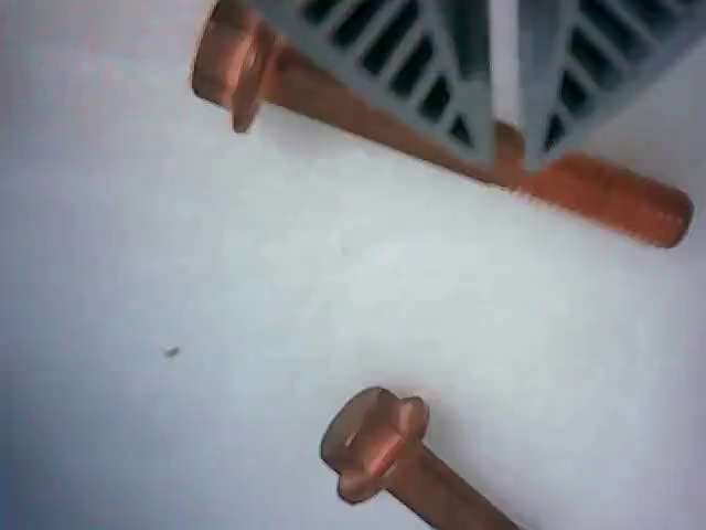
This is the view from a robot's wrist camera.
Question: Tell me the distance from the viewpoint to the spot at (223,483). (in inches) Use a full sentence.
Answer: The range from the camera to the spot at (223,483) is 6.4 inches.

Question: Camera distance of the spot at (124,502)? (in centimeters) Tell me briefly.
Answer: The depth of the spot at (124,502) is 16.1 centimeters.

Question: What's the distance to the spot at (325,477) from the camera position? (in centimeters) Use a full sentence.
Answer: Measured from the camera, the spot at (325,477) is 16.3 centimeters away.

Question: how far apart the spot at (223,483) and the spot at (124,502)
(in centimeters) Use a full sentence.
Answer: The segment joining the spot at (223,483) and the spot at (124,502) has a length of 3.2 centimeters.

